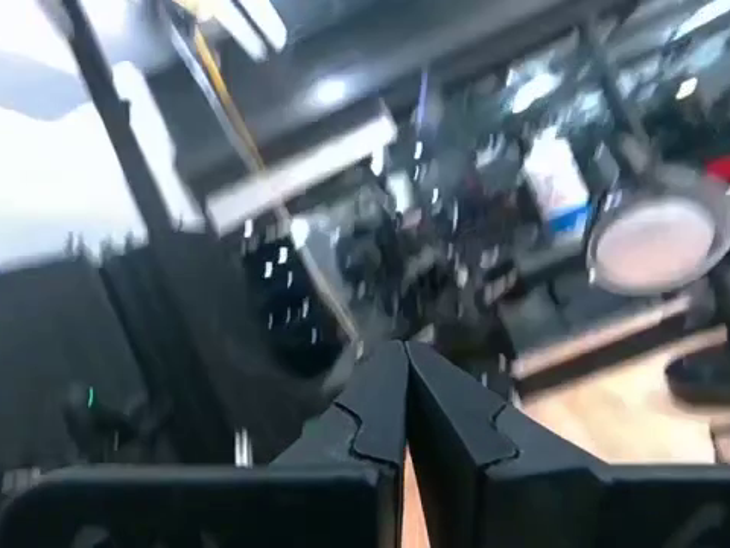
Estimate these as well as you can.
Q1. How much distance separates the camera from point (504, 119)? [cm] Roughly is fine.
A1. 299 centimeters

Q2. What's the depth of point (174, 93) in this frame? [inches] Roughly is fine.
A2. 127 inches

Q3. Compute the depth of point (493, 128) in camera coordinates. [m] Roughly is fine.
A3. 3.00 meters

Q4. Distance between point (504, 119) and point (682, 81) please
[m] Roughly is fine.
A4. 0.96 meters

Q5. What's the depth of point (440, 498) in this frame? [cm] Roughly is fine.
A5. 8 centimeters

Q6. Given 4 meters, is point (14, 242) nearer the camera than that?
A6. yes

